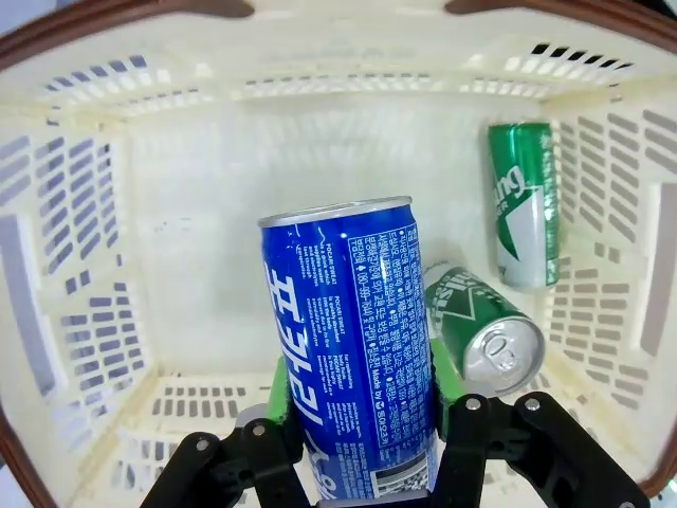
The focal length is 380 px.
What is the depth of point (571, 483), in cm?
7.1
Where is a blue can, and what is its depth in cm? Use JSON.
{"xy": [342, 261], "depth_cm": 10.0}
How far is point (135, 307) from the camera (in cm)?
30.1
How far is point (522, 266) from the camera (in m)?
0.270
